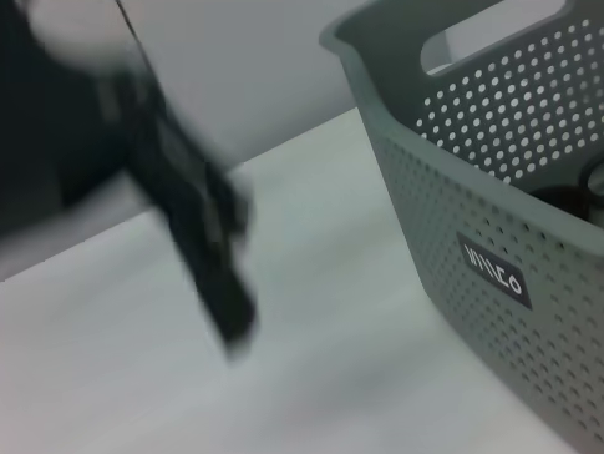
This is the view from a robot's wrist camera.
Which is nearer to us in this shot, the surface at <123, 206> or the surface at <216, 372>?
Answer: Looks like the surface at <216, 372>.
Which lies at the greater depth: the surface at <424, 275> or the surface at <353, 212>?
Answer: The surface at <353, 212> is the more distant one.
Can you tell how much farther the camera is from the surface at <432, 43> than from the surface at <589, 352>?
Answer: Around 56.9 cm, I think.
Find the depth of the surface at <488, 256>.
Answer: It's roughly 34.6 cm from the lens.
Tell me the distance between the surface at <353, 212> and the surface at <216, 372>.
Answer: Just about 19.4 cm.
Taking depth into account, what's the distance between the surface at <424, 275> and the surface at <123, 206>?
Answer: Somewhere around 45.7 cm.
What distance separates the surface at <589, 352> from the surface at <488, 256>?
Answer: That's roughly 6.4 cm.
